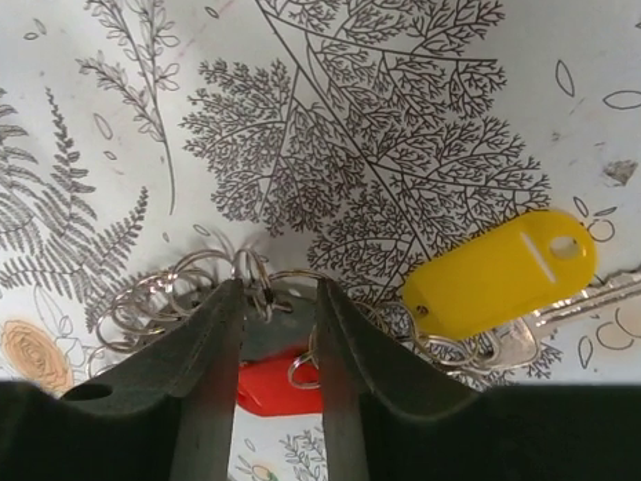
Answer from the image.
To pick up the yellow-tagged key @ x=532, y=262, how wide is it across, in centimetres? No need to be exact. 2
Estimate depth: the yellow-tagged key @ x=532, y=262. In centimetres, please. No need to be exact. 13
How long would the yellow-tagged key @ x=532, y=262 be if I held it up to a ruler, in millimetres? 47
